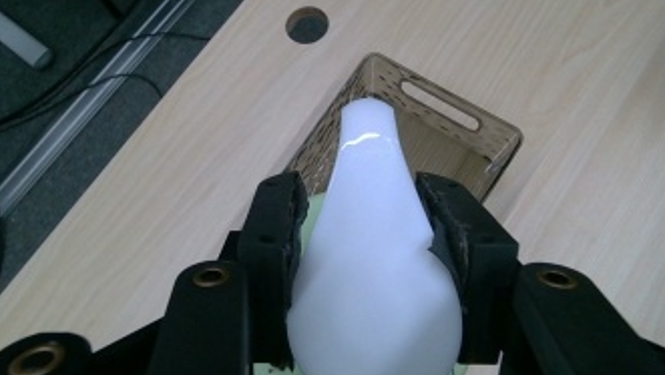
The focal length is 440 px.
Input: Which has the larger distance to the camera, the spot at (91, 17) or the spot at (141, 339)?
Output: spot at (91, 17)
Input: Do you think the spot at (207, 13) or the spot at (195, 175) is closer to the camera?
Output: spot at (195, 175)
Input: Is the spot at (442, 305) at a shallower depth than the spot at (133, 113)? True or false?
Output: True
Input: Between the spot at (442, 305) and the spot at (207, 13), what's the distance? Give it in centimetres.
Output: 135.4
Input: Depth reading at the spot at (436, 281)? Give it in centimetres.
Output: 8.2
